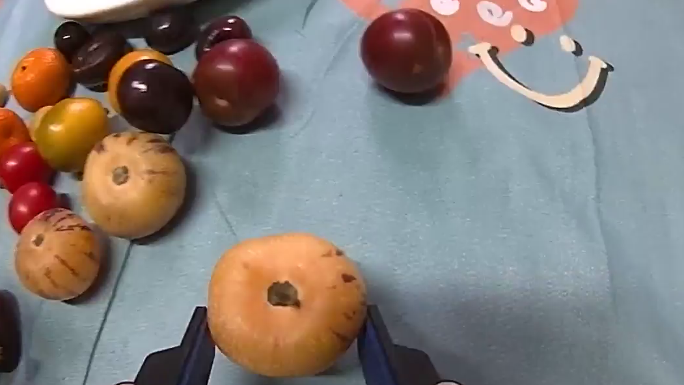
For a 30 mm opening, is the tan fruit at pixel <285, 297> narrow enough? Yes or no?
no

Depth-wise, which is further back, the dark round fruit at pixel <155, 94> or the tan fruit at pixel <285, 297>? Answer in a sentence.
That would be the dark round fruit.

